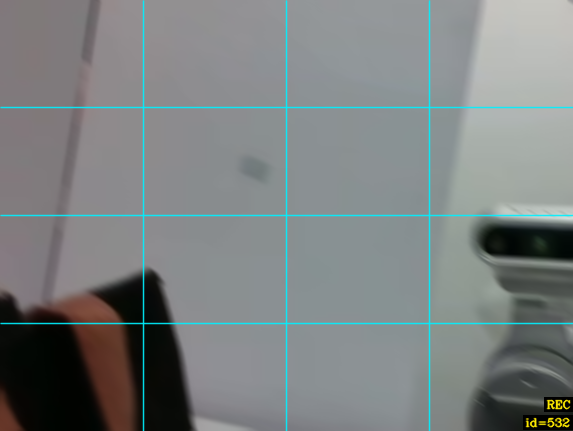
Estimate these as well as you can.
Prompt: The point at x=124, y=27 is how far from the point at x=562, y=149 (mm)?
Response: Straight line: 866mm.

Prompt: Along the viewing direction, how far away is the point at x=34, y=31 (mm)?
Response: Roughly 820mm from the viewpoint.

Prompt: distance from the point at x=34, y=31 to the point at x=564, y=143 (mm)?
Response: My estimate is 974mm.

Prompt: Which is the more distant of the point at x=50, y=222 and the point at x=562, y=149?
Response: The point at x=562, y=149 is further away.

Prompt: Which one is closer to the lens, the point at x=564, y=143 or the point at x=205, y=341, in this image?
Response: The point at x=205, y=341.

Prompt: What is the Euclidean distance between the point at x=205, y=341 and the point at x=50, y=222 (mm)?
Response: My estimate is 208mm.

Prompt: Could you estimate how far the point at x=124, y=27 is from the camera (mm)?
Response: I'd estimate 910mm.

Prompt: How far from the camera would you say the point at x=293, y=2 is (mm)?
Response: Close to 863mm.

